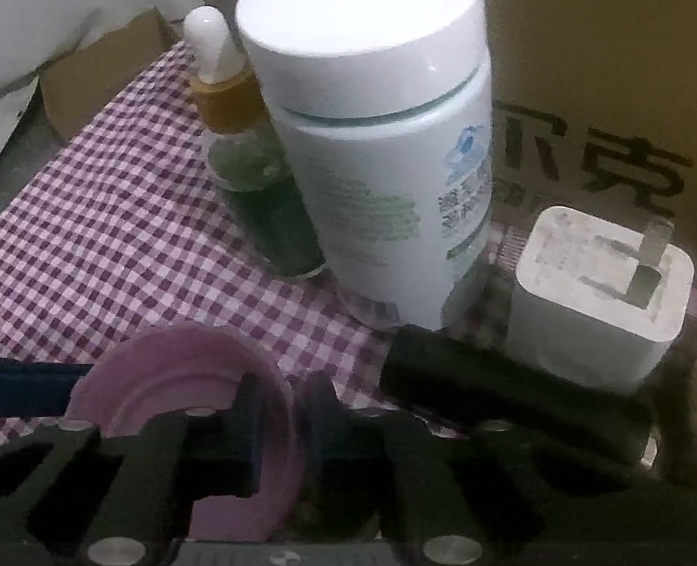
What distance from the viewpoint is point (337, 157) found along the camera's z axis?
4.67 inches

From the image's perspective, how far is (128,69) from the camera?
1.117 metres

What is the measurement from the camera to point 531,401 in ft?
0.473

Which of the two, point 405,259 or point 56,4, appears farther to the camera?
point 56,4

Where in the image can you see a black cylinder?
(514, 401)

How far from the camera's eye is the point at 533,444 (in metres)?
0.087

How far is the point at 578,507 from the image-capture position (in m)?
0.066

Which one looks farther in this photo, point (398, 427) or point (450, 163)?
point (450, 163)

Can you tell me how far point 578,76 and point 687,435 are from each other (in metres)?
0.093

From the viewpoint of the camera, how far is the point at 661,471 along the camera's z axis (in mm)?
133

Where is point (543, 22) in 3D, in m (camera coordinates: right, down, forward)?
(0.048, -0.061, 0.122)

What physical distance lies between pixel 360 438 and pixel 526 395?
66 millimetres

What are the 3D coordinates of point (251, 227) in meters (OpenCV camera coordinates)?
(-0.030, -0.017, 0.177)

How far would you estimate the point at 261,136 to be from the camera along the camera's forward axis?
5.94 inches

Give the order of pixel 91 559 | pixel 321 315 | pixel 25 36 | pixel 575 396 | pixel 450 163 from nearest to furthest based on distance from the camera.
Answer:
1. pixel 91 559
2. pixel 450 163
3. pixel 575 396
4. pixel 321 315
5. pixel 25 36

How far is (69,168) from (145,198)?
59 millimetres

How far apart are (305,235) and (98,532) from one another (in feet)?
0.435

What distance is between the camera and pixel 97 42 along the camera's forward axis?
1.039m
